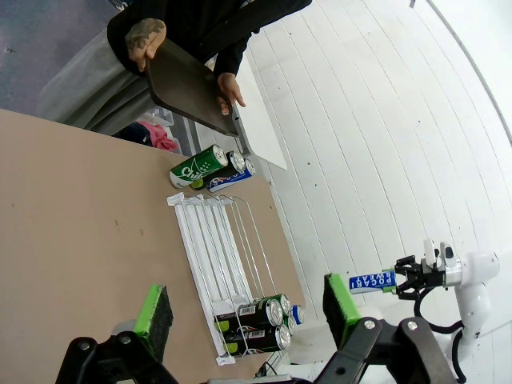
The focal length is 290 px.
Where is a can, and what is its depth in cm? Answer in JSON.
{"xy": [212, 159], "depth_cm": 58.1}
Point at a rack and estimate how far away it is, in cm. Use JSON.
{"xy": [218, 226], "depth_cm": 73.1}
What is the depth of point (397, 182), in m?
1.91
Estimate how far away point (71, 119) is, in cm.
75.3
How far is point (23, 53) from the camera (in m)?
1.07
